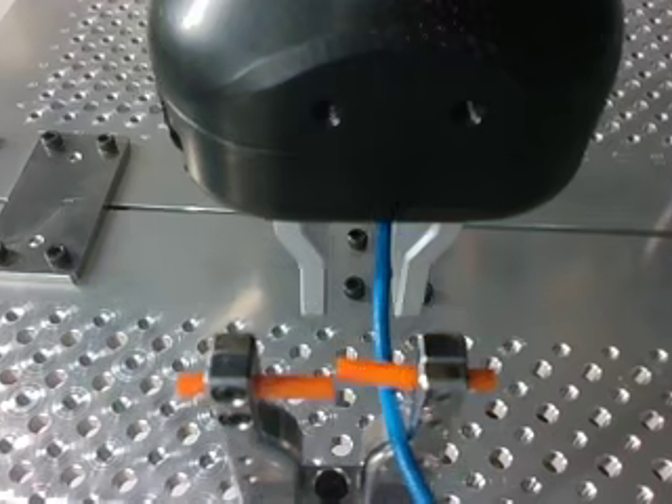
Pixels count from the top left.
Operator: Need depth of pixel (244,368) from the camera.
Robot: About 0.077 m
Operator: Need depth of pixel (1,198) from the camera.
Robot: About 0.330 m
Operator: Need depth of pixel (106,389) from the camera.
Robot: About 0.260 m
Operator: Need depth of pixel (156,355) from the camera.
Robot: About 0.270 m
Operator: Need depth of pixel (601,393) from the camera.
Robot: About 0.260 m
